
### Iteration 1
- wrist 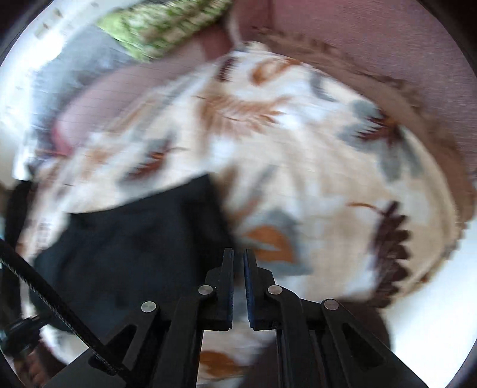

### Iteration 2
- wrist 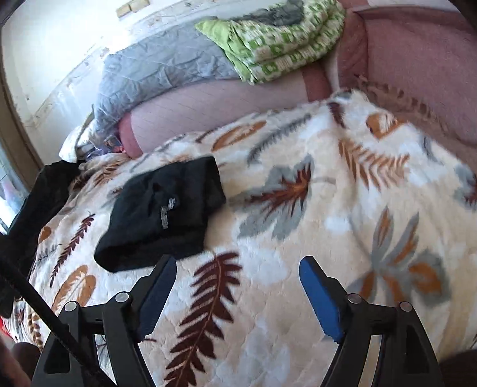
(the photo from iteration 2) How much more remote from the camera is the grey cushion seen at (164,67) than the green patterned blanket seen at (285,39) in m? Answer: ~0.104 m.
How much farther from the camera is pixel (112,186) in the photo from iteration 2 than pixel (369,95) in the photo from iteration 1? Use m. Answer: 0.298 m.
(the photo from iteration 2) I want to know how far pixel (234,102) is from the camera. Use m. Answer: ~0.576 m.
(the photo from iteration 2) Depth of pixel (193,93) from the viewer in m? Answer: ~0.570 m.
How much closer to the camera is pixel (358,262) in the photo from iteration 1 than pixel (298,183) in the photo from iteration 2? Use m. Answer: 0.149 m.
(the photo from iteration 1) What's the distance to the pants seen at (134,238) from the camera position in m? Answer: ~0.159 m.
